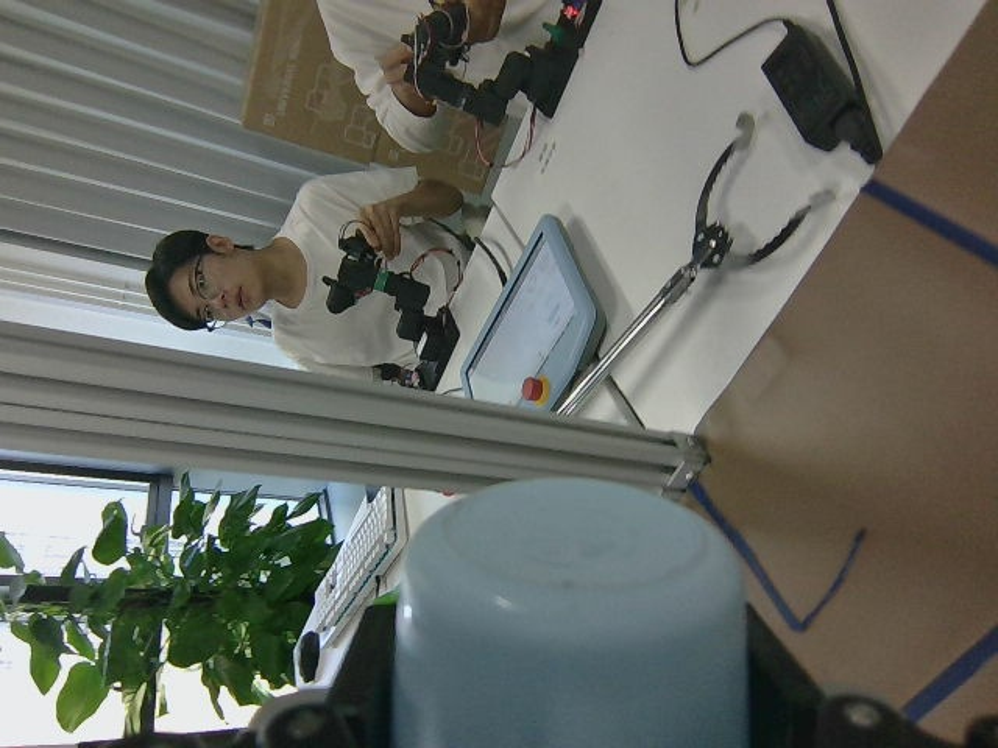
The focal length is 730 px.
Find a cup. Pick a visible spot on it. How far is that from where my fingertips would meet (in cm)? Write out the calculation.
Where the fingertips would meet: pixel (555, 634), depth: about 16.0 cm
Cup: pixel (569, 624), depth: about 10.0 cm
Ahead = object depth - fingertip depth = 10.0 - 16.0 = -6.0 cm
Right of the fingertips: about -0.2 cm
Down from the fingertips: about -2.3 cm
Total distance = sqrt(ahead^2 + right^2 + down^2) = sqrt((-6.0)^2 + (-0.2)^2 + (-2.3)^2) = 6.4 cm
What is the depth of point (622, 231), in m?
0.86
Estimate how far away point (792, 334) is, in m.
0.52
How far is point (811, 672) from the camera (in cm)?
43.9
